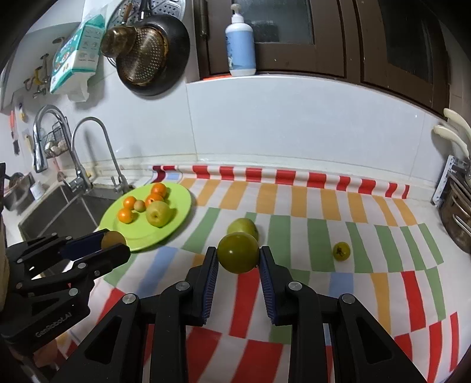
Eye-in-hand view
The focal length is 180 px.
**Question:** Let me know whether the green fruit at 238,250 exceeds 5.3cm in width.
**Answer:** No.

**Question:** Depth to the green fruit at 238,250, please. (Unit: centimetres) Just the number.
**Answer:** 10.9

